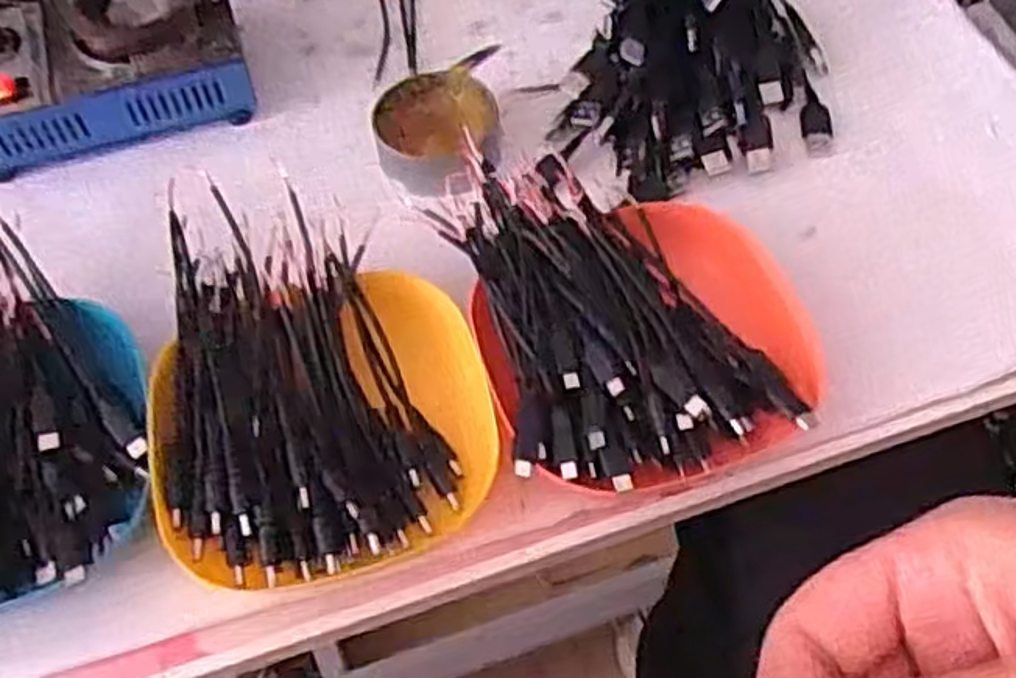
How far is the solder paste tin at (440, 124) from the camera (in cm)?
54.0
